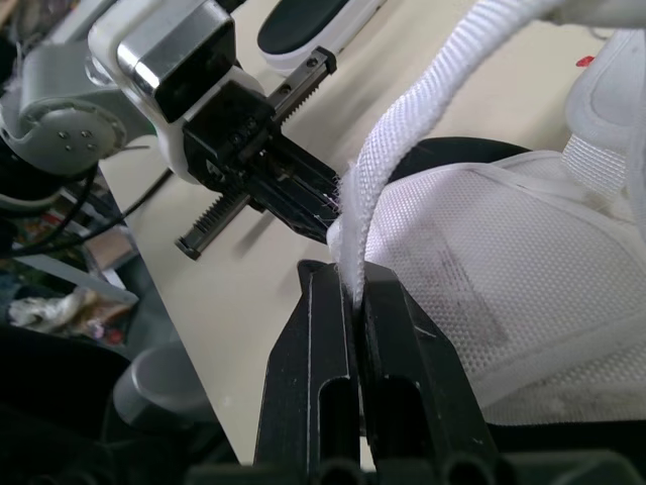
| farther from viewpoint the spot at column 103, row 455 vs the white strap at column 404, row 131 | spot at column 103, row 455 |
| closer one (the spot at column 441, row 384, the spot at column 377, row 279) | spot at column 441, row 384 |
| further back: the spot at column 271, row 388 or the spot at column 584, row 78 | spot at column 584, row 78 |
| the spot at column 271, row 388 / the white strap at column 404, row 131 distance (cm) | 5 |
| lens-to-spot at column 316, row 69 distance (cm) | 19 |
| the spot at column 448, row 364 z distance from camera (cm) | 6 |
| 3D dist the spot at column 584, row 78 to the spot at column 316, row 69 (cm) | 11 |
